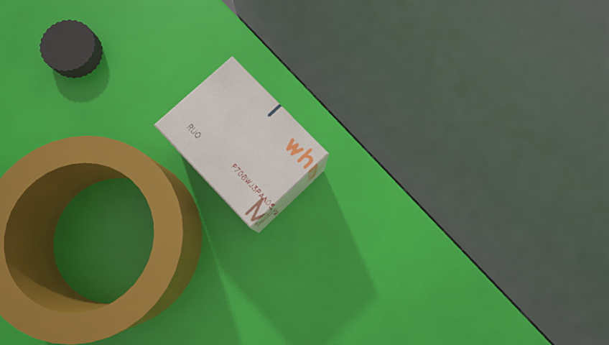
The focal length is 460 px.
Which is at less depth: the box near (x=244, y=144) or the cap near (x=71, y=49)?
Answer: box
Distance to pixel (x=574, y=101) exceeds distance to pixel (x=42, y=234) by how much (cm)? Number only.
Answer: 23.0
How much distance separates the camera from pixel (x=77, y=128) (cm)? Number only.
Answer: 29.6
